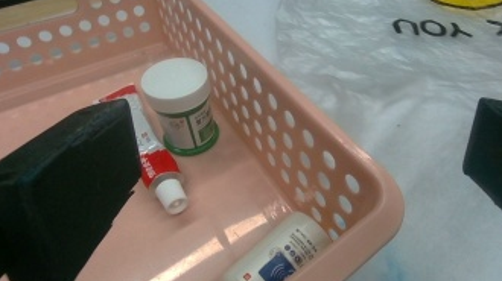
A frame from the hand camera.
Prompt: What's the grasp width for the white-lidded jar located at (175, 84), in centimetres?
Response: 3.1 centimetres

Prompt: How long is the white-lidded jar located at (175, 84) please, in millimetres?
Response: 63 millimetres

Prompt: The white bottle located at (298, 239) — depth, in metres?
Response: 0.159 metres

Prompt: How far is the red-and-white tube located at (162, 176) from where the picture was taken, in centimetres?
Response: 19.5 centimetres

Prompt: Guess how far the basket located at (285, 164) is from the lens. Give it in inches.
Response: 7.4 inches

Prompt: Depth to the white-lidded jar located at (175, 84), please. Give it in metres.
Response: 0.197 metres

